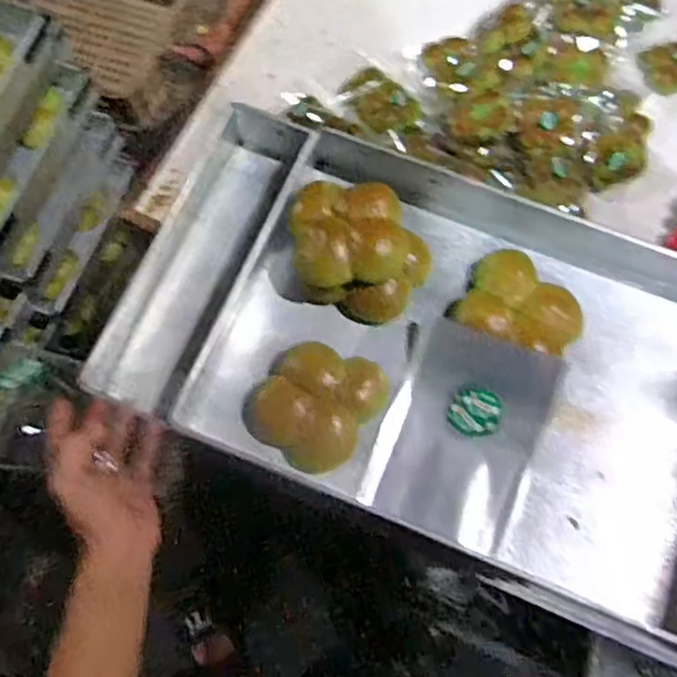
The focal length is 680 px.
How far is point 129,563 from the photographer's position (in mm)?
457

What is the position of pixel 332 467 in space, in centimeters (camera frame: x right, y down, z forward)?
(-0.6, 12.4, 65.5)

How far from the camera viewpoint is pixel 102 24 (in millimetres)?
1936

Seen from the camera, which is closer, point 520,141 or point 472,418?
point 472,418

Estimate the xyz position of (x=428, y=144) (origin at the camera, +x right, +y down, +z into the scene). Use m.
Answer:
(0.182, -0.392, 1.371)

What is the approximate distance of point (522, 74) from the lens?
142.6cm

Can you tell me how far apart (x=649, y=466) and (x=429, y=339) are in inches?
9.54

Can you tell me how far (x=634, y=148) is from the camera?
134.5cm

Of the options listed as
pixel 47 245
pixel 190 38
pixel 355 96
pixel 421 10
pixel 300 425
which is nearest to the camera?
pixel 300 425

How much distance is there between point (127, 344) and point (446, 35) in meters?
1.16

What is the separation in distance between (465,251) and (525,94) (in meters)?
0.70

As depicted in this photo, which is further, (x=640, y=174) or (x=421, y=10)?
(x=421, y=10)

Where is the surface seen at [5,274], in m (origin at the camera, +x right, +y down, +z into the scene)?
(-0.565, -0.109, 1.154)

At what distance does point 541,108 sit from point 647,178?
274mm

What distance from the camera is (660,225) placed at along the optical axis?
1.35 m

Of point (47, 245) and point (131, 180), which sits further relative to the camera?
point (131, 180)

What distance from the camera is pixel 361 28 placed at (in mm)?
1533

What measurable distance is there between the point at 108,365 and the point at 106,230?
2.634ft

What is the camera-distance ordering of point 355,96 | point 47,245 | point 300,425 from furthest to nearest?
1. point 355,96
2. point 47,245
3. point 300,425

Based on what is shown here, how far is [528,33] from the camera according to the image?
1.41 meters

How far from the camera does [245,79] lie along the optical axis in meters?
1.51

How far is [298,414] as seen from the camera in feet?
2.15

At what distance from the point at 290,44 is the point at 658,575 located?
1.33m
